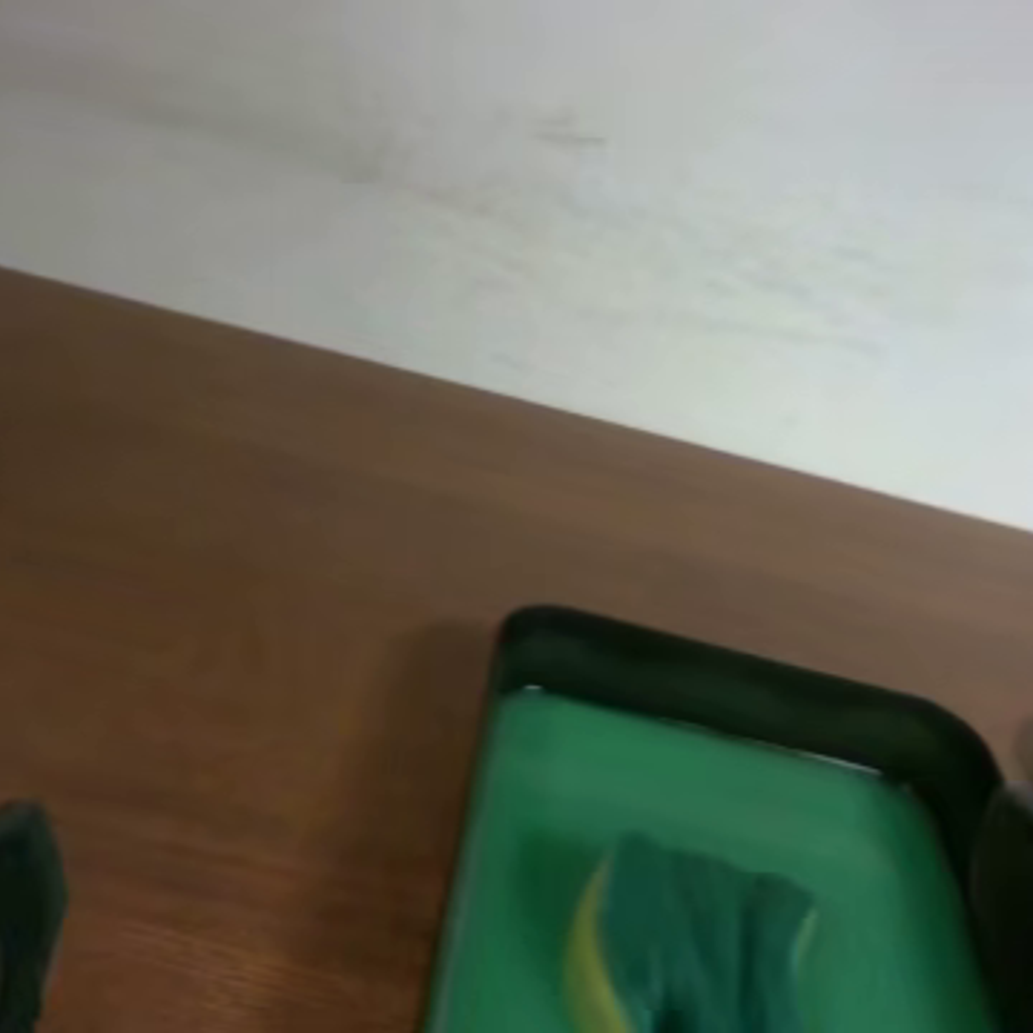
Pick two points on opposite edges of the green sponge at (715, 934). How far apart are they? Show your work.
Physical size ≈ 7.0 cm
Opposite edges: (572, 934), (810, 934)
Size in pixels = 810 − 572 = 238 px
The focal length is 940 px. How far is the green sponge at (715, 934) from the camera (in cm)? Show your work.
Distance from the camera = focal length × physical size / size in pixels = 940 × 7.0 / 238 = 27.6 cm
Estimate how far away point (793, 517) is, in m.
0.58
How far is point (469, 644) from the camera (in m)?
0.40
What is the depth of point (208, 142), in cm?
57.8
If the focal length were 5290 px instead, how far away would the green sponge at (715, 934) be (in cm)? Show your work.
Distance from the camera = focal length × physical size / size in pixels = 5290 × 7.0 / 238 = 155.6 cm
